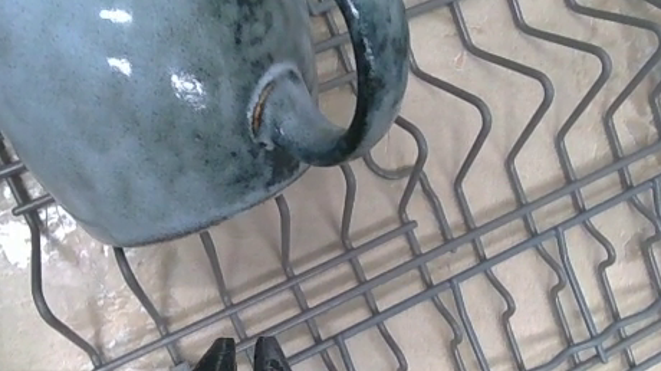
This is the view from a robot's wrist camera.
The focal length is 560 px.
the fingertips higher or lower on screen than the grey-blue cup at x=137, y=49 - Lower.
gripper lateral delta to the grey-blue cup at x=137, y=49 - Left 0.023 m.
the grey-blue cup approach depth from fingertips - 0.035 m.
